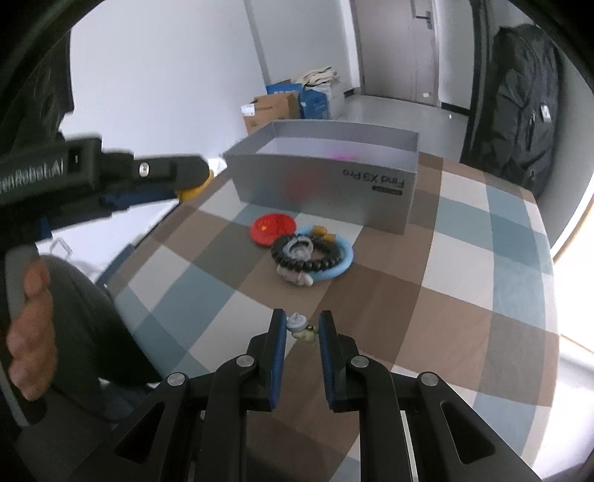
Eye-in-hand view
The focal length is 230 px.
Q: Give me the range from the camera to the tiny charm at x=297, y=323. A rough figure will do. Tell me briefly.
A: The camera sees the tiny charm at x=297, y=323 at a depth of 0.11 metres.
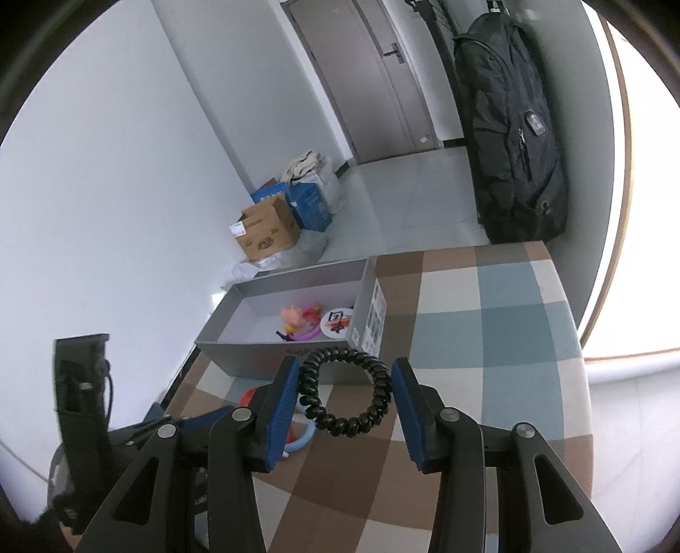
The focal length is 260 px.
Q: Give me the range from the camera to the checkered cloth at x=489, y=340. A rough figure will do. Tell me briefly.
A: The camera sees the checkered cloth at x=489, y=340 at a depth of 0.19 metres.
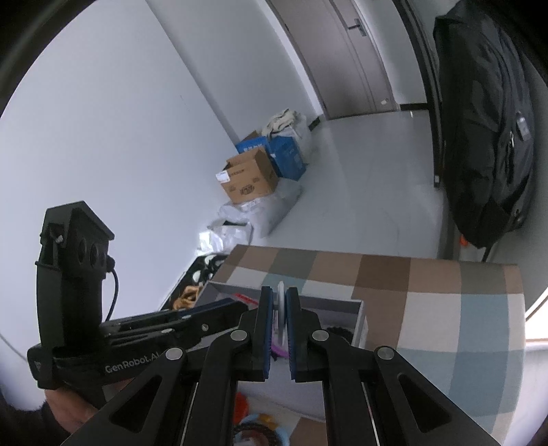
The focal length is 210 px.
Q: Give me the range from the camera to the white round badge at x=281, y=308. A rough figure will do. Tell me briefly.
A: The camera sees the white round badge at x=281, y=308 at a depth of 0.11 metres.
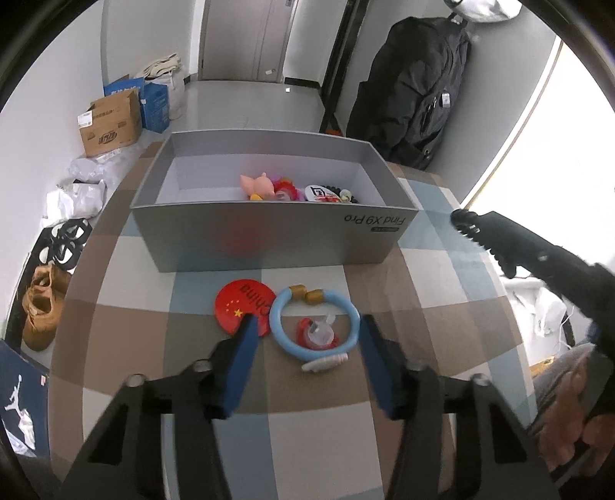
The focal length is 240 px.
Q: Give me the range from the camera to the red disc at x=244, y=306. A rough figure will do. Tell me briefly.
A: The camera sees the red disc at x=244, y=306 at a depth of 0.14 metres.
